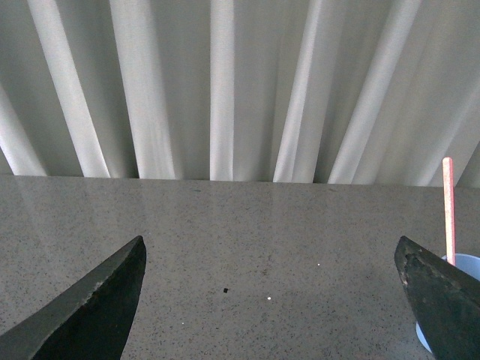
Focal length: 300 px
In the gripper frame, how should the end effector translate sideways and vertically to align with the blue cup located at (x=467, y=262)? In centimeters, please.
24.0 right, 16.6 down
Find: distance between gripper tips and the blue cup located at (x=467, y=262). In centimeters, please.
33.3
